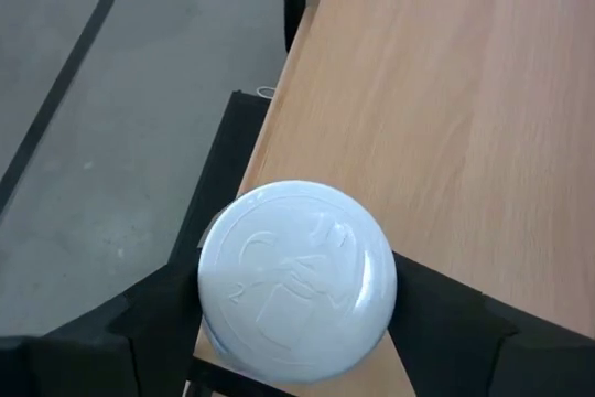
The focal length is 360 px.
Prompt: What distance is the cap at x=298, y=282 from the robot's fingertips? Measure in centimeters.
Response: 2.4

